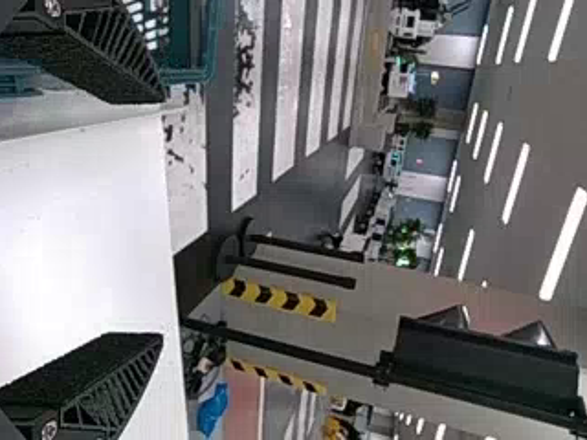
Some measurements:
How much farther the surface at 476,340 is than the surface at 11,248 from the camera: 1.2m.
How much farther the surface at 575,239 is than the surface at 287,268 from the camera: 1.1m.
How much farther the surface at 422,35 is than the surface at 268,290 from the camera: 6.2m.
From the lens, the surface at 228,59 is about 2.2m away.
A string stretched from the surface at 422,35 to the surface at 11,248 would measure 10.0m.
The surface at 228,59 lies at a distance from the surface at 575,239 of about 3.5m.
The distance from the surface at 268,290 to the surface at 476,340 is 1.4m.
